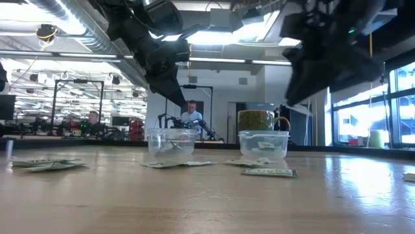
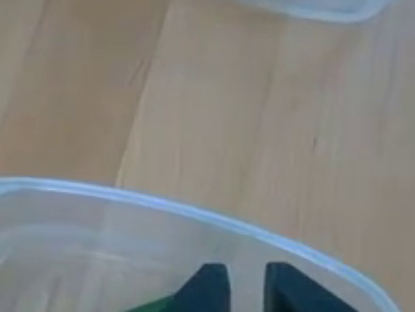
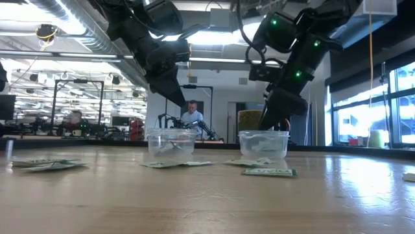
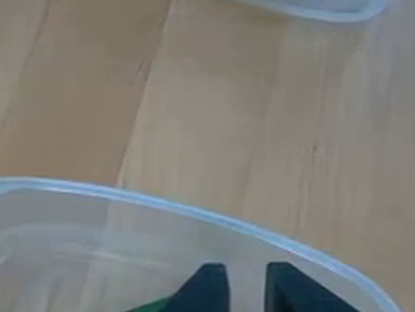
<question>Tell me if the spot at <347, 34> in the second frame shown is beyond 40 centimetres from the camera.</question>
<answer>No</answer>
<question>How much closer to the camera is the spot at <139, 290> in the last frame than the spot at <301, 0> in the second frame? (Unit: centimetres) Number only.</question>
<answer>4.4</answer>
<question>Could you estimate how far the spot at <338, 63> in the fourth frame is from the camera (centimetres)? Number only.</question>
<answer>24.3</answer>
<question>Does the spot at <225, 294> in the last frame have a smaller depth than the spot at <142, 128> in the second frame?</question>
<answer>Yes</answer>
